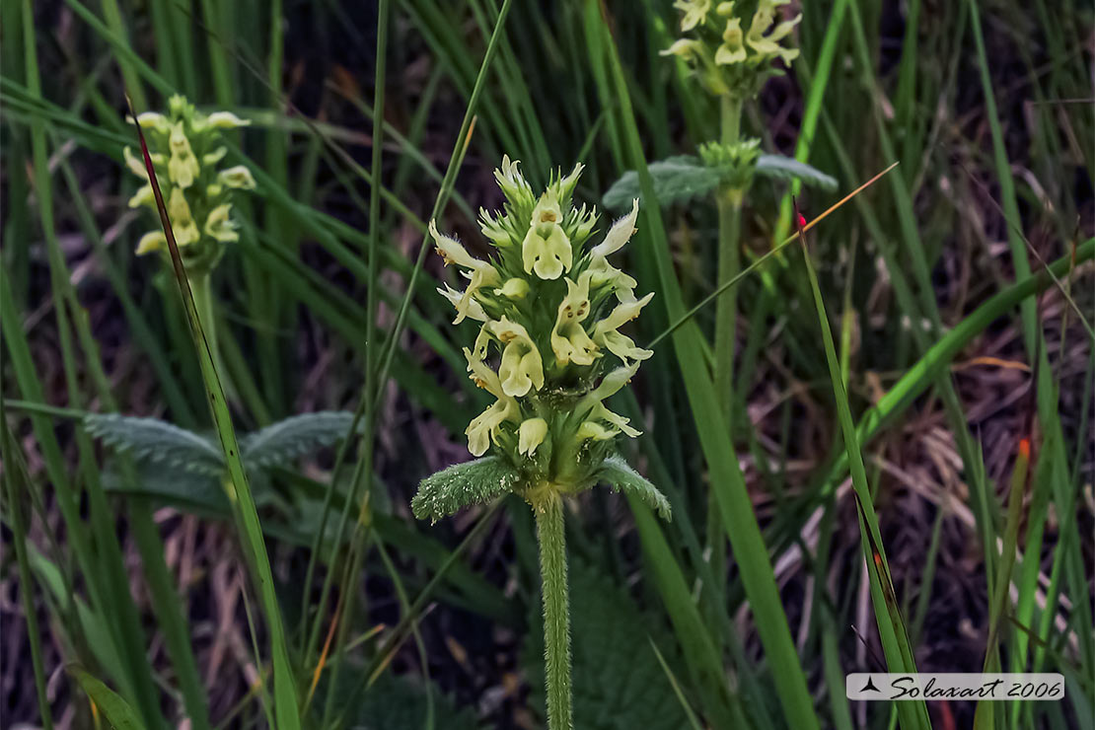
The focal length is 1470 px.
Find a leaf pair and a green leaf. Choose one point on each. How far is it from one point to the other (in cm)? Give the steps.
Leaf pair: at (208, 452), depth ≈ 39.5 cm
Green leaf: at (157, 442), depth ≈ 39.2 cm
Offset in the image plane ≈ 1.3 cm
Depth offset = 39.5 - 39.2 = 0.3 cm
Straight-line distance = √(offset in the image plane² + depth offset²) = √(1.3² + 0.3²) = 1.3 cm
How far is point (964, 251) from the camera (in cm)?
47.7
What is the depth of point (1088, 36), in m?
0.48
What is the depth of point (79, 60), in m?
0.51
